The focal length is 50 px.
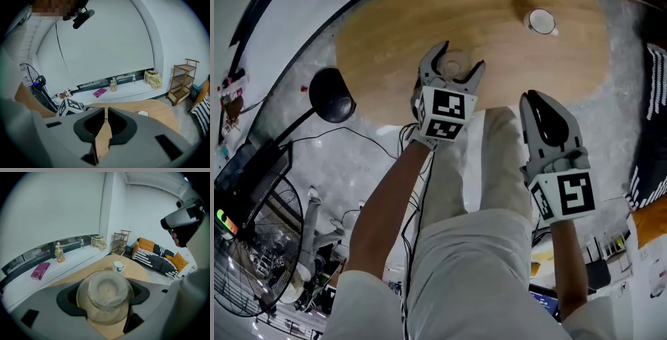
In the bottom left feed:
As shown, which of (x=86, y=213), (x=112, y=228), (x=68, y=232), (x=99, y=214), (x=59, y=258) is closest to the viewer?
(x=59, y=258)

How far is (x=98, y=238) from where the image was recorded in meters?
1.018

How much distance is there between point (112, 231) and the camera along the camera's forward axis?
3.788ft

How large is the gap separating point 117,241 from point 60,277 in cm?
149.2

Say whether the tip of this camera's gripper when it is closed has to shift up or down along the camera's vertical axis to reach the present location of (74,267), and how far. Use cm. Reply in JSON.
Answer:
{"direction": "down", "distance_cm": 11.4}

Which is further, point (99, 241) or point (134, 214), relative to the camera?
point (134, 214)

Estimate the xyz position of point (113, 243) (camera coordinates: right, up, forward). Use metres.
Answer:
(0.232, 0.311, 1.310)

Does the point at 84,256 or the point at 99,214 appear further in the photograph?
the point at 99,214

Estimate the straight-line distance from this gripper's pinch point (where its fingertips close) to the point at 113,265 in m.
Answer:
0.234

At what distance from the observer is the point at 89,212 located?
671 mm

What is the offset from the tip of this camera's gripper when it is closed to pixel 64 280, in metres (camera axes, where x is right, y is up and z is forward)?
(-0.291, -0.119, 0.158)

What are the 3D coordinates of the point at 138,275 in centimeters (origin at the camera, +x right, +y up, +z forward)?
(31.2, -18.0, 38.3)

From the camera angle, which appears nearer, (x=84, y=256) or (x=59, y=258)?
(x=59, y=258)

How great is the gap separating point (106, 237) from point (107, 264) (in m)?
0.745

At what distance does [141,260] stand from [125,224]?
4.539 ft

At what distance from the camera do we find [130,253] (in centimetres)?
176.3

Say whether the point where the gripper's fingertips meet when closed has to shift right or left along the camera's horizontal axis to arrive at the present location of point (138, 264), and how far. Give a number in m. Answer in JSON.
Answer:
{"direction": "right", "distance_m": 0.385}

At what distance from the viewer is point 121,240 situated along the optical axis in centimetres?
154.7

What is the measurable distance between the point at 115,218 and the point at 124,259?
105.4cm

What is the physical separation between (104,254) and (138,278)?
97.3cm

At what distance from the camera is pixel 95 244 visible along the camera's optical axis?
0.976 metres

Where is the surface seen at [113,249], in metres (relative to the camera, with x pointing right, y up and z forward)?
(0.291, 0.186, 1.539)

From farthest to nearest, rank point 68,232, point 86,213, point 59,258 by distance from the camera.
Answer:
point 86,213 → point 68,232 → point 59,258

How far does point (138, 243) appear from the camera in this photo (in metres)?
1.219

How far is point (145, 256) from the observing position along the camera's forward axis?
42.13 inches

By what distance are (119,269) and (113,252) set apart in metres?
1.139

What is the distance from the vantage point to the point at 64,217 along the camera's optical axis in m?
0.418
